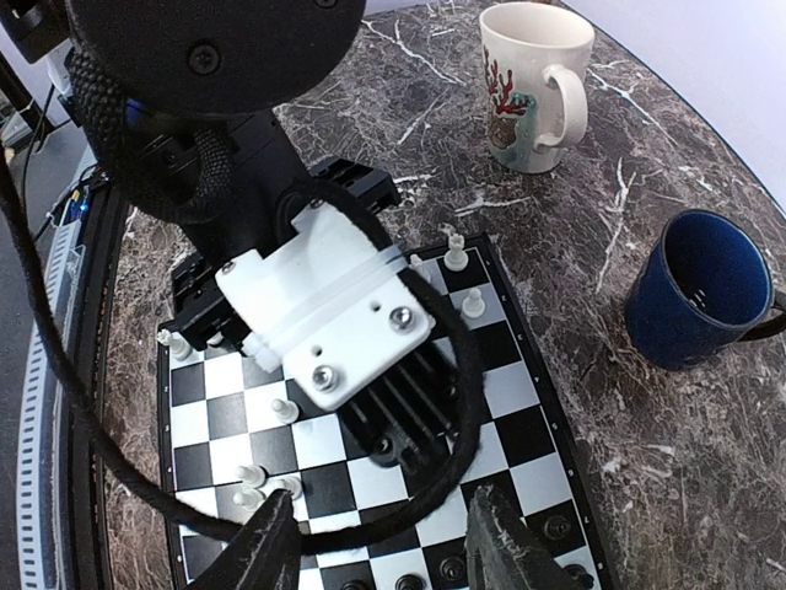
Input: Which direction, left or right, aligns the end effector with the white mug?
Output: right
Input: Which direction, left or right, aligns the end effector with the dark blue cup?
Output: right
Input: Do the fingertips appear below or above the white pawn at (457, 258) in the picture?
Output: below
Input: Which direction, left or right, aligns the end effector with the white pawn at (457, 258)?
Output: right
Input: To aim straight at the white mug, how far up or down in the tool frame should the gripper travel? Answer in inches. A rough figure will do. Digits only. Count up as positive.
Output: 5
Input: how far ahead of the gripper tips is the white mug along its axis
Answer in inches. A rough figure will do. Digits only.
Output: 10
